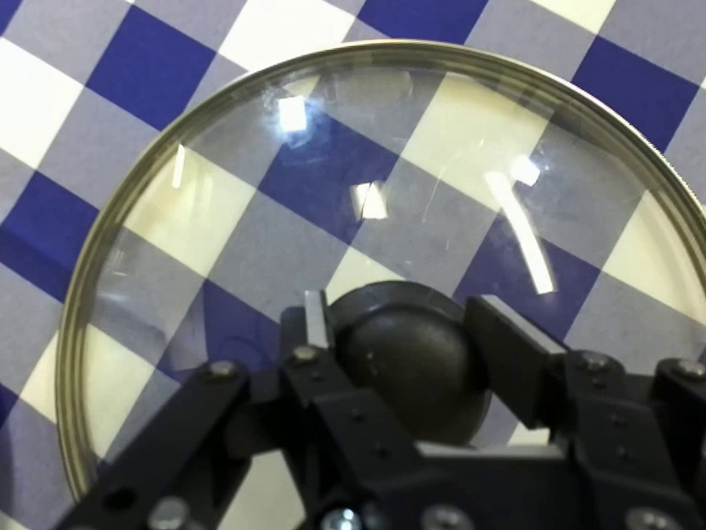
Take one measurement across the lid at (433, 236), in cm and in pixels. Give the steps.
True size ≈ 23.7 cm
Opposite edges: (70, 292), (693, 196)
Size in the image = √((693 - 70)² + (292 - 196)²) = 630 px
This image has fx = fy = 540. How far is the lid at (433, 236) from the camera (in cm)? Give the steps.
Distance = focal length × true size / size in the image = 540 × 23.7 / 630 = 20.3 cm
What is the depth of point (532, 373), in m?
0.129
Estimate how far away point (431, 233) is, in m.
0.209
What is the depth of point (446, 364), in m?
0.149
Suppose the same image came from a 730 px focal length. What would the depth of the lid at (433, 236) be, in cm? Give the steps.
Distance = focal length × true size / size in the image = 730 × 23.7 / 630 = 27.5 cm
